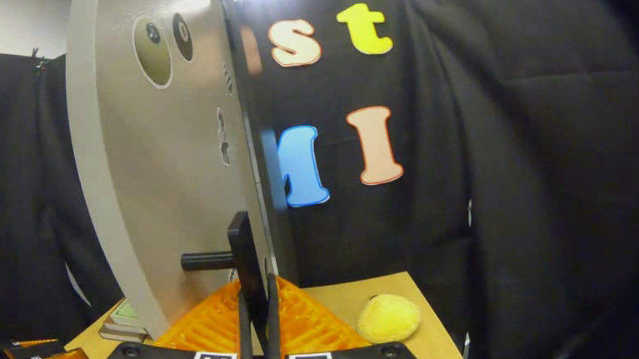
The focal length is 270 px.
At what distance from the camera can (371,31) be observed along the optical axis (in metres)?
0.955

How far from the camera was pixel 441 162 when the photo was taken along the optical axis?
0.961 m

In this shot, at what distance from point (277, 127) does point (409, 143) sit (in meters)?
0.509

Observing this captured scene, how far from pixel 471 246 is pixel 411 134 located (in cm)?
53.3

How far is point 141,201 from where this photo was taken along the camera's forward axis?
8.6 centimetres

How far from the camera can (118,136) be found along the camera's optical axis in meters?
0.074

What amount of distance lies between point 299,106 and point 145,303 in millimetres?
900

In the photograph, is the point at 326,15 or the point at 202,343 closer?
the point at 202,343

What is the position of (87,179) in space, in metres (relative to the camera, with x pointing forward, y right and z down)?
(0.066, -0.079, 0.001)

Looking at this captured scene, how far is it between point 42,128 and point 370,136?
1238mm

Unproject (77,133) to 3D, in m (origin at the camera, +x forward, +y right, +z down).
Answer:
(0.062, -0.082, -0.018)

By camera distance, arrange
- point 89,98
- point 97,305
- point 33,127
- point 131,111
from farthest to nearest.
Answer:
point 97,305 > point 33,127 > point 131,111 > point 89,98

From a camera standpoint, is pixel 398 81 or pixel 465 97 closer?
pixel 465 97

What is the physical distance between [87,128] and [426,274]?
47.57 inches

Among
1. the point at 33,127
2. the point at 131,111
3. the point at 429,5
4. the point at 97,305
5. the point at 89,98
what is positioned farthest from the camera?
the point at 429,5

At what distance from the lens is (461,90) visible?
0.840m

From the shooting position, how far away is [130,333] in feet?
1.134

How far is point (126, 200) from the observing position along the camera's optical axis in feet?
0.249

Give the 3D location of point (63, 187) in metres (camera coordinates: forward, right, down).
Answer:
(0.598, -0.859, 0.046)

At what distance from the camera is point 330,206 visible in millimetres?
957

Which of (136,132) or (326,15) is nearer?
(136,132)

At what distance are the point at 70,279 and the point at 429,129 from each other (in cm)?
154.0

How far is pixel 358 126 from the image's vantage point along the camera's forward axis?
958 mm
